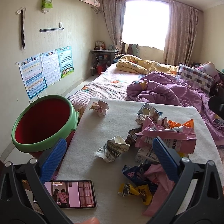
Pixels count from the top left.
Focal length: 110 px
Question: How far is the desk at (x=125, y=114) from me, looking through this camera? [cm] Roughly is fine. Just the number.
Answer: 39

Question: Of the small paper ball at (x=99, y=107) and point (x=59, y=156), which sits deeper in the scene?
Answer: small paper ball at (x=99, y=107)

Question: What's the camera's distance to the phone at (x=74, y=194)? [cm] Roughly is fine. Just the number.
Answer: 17

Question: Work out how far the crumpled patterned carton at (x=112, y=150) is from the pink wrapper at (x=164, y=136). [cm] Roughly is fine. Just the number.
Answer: 13

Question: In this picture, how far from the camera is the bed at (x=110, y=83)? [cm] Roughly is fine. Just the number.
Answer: 138

